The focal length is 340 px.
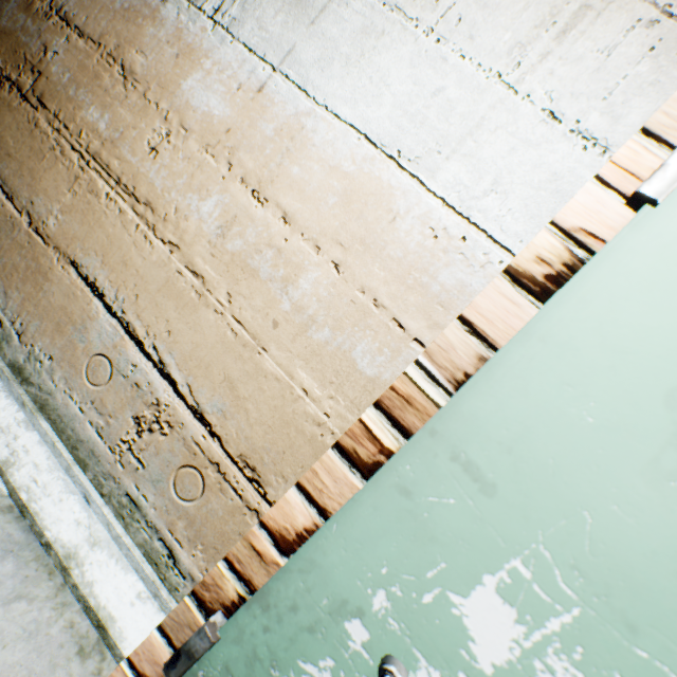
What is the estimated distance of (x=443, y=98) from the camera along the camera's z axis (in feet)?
3.14

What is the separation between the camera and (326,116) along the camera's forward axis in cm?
104

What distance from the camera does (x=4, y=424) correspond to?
3.89 feet

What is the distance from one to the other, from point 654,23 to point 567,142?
13.0 inches

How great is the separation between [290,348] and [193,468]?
495 millimetres

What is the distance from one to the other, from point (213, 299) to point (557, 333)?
94cm

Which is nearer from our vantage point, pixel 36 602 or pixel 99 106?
pixel 36 602

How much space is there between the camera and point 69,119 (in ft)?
4.18

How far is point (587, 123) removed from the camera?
0.87 metres

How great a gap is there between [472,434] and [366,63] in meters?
1.09

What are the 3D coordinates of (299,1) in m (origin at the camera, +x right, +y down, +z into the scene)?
(-0.12, -1.08, 1.08)

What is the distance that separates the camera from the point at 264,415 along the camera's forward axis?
1.02 meters

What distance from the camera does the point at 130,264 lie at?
117 centimetres

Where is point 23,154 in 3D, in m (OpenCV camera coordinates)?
(-1.23, -0.71, 1.32)

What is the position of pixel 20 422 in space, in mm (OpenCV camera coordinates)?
(-1124, 297, 1197)

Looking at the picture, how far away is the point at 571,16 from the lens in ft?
2.91

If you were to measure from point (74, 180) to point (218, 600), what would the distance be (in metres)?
1.45

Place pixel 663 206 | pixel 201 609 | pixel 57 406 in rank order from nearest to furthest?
pixel 663 206 → pixel 201 609 → pixel 57 406

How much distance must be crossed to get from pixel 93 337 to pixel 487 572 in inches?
52.3

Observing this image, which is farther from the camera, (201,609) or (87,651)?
(87,651)

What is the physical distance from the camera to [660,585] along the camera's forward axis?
0.45 m

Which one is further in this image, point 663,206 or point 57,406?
point 57,406

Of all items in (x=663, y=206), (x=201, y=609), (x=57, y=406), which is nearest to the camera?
(x=663, y=206)
